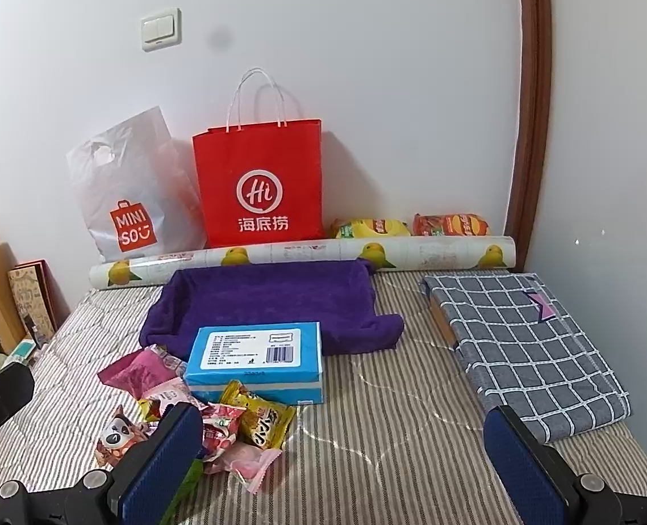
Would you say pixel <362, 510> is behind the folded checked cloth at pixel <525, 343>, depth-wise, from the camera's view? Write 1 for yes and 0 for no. 0
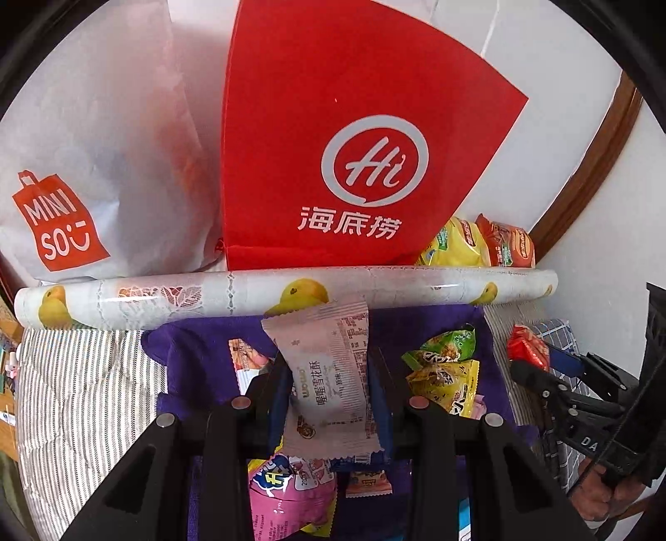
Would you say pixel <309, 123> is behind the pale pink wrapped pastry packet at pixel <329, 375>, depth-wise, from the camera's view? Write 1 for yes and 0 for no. 1
